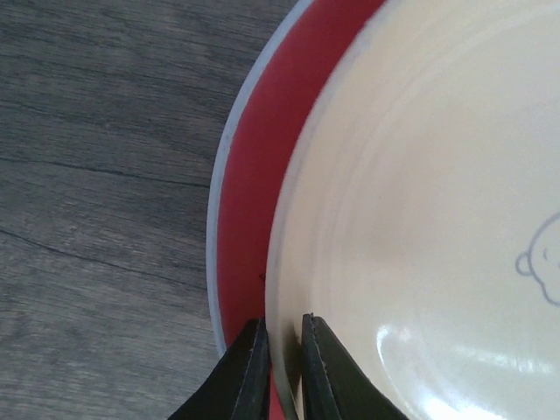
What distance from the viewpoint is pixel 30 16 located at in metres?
0.119

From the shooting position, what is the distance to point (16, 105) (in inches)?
4.74

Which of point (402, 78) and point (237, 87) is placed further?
point (237, 87)

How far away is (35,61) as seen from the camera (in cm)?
12.0

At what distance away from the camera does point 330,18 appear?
0.085 metres

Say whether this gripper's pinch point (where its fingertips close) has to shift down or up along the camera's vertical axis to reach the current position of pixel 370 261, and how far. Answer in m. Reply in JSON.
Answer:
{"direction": "up", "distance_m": 0.019}

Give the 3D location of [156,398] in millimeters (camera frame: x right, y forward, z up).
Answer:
(-49, 131, -72)

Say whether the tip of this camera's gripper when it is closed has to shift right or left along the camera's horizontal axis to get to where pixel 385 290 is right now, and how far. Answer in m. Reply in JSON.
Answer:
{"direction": "right", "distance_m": 0.032}

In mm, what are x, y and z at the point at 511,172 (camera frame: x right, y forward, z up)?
(75, 111, 13)

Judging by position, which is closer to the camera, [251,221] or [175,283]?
[251,221]

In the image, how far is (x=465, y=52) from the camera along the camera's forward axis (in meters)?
0.100

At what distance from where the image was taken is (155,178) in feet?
0.414

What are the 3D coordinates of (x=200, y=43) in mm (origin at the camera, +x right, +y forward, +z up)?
(-30, 125, 62)

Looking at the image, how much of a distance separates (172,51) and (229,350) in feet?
0.347

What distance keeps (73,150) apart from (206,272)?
65mm

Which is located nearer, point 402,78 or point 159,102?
point 402,78

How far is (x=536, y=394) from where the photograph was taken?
118mm

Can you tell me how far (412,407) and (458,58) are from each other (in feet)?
0.371

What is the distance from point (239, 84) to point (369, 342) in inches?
3.99

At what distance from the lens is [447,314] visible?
114 millimetres

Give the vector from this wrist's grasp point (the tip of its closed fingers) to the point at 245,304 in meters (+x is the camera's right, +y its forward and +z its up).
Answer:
(-0.011, 0.002, 0.009)

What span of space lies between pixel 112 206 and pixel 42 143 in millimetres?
33

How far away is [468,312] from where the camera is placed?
0.375 ft

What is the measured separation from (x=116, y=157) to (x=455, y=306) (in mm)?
130

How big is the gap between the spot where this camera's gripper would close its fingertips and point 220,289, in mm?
23
